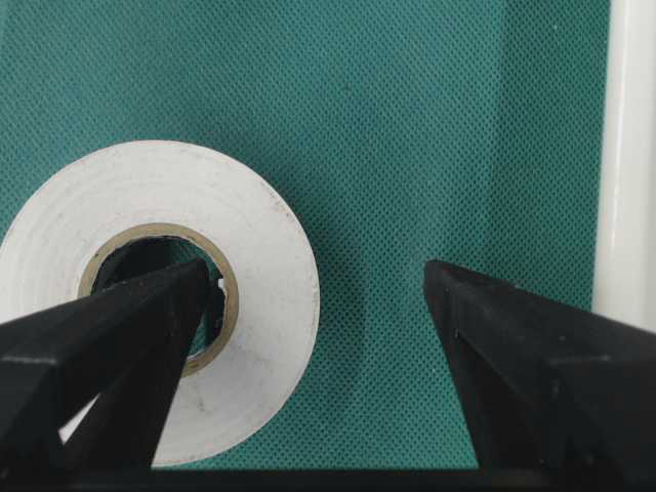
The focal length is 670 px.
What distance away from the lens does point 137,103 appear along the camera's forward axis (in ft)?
0.57

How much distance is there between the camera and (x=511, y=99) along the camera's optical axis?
0.18 metres

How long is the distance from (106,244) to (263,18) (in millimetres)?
74

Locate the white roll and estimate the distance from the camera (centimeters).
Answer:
(260, 267), 15.8 centimeters

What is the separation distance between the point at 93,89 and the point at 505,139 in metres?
0.11

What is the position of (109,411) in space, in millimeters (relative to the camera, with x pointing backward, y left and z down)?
(-124, 40, 29)

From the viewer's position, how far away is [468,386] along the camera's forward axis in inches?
5.00

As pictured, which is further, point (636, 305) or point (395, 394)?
point (395, 394)

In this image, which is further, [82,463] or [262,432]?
[262,432]

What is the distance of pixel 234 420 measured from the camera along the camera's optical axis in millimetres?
156

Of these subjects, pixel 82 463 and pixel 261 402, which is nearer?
pixel 82 463

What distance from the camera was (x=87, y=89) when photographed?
0.571ft

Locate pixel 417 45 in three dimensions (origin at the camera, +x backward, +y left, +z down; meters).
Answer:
(-0.181, -0.025, -0.057)

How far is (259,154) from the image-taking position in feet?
0.58

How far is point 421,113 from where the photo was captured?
180 millimetres

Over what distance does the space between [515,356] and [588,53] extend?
11.9cm

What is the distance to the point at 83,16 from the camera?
0.17 metres

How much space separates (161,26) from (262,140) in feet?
0.13
